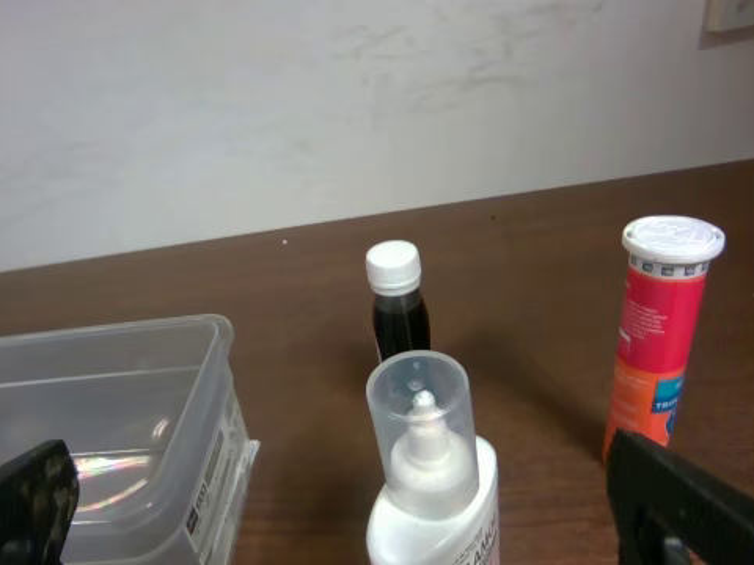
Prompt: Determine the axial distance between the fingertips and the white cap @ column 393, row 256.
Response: 19.5cm

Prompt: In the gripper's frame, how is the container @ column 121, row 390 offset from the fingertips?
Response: Left by 12.7cm; down by 12.5cm; forward by 19.0cm

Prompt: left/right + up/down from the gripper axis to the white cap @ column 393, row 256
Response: Right by 4.0cm; down by 3.6cm

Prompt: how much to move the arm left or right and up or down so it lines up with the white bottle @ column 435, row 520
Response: Right by 3.7cm; down by 6.7cm

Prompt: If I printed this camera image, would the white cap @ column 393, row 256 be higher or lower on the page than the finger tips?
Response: Higher

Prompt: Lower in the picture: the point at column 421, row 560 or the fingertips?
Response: The point at column 421, row 560

